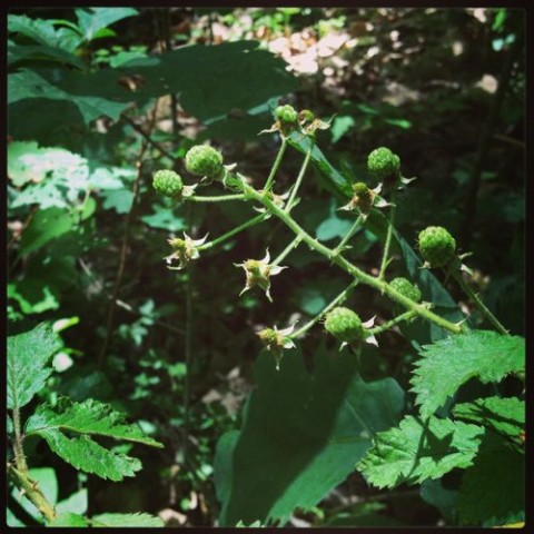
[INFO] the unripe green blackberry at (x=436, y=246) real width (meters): 0.013
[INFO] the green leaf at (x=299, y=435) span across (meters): 0.062
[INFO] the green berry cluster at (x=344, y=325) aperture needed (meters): 0.013
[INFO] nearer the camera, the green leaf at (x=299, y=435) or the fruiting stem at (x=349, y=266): fruiting stem
